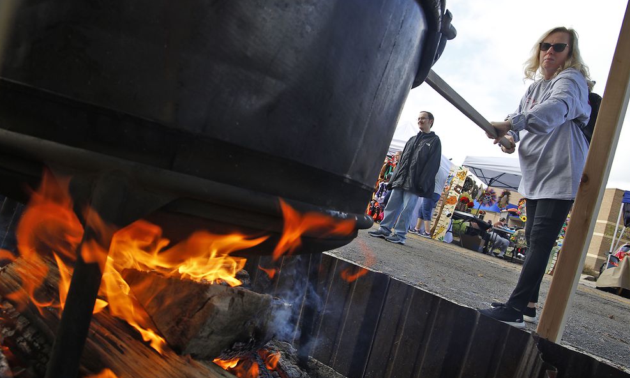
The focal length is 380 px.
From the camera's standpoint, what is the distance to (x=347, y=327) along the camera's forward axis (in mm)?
2038

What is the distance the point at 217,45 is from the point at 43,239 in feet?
5.46

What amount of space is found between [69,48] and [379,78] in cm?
72

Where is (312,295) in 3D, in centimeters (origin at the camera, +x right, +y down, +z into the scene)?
(-1, 62, 221)

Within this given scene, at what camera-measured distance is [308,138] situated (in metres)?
0.92

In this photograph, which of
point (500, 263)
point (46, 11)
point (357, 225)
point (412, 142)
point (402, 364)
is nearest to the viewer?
point (46, 11)

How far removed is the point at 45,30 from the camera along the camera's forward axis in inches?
31.2

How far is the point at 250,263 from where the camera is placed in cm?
239

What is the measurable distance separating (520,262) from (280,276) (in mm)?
10252

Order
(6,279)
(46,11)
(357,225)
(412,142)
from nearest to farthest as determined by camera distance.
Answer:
1. (46,11)
2. (357,225)
3. (6,279)
4. (412,142)

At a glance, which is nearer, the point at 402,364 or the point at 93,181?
the point at 93,181

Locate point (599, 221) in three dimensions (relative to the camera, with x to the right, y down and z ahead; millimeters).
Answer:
(14315, 1659, 19195)

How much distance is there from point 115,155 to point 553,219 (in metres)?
2.28

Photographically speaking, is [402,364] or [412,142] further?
[412,142]

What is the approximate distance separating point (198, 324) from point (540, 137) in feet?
7.29

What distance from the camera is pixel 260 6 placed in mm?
818

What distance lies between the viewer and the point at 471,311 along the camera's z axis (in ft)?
5.64

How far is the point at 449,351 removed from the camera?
5.73ft

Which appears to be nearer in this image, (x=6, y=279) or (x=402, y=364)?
(x=6, y=279)

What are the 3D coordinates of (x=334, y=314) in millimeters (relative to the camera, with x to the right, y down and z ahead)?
(107, 696, 2112)

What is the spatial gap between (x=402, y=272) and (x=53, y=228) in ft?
8.42

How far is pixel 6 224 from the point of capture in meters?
2.83

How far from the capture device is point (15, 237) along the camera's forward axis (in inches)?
111
